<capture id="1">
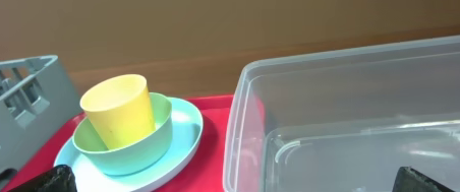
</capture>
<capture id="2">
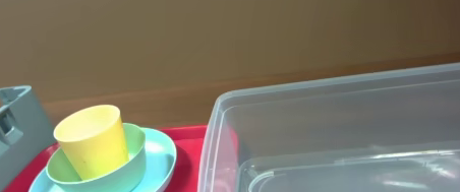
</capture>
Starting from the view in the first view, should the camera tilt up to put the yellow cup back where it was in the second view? yes
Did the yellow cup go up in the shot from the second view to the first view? yes
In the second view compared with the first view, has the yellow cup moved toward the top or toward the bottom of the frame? toward the bottom
